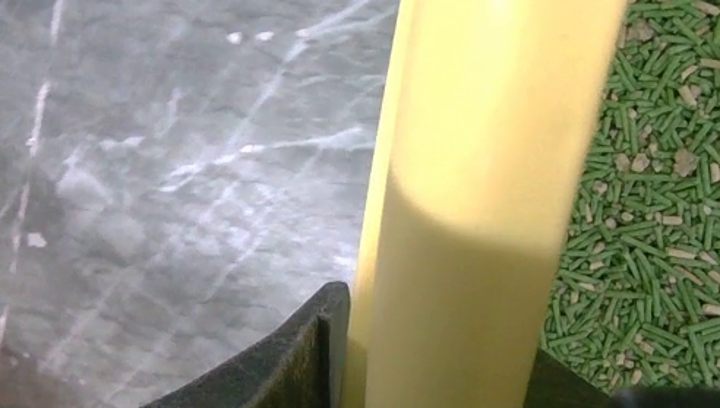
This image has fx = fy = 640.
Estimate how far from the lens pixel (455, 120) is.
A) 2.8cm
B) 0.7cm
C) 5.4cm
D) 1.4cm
C) 5.4cm
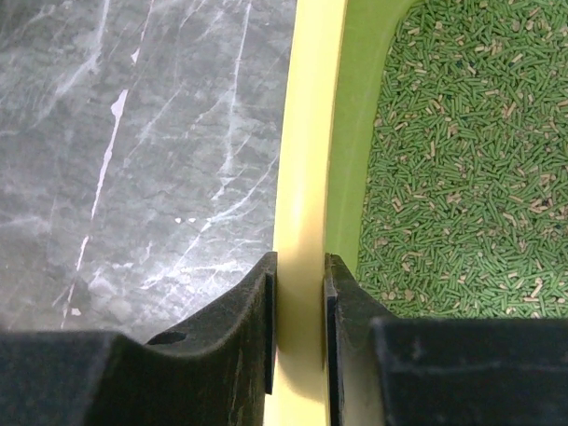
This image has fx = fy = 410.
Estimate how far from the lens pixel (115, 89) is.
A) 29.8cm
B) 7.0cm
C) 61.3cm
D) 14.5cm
A) 29.8cm
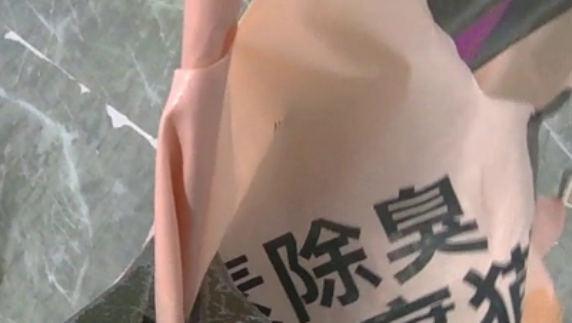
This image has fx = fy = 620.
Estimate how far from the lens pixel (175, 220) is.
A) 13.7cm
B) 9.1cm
B) 9.1cm
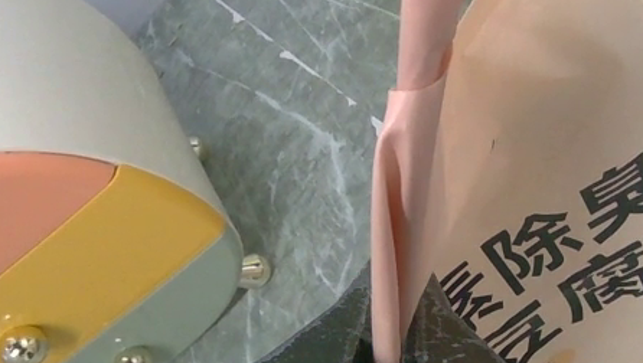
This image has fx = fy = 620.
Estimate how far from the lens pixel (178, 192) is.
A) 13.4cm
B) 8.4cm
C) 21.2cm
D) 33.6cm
D) 33.6cm
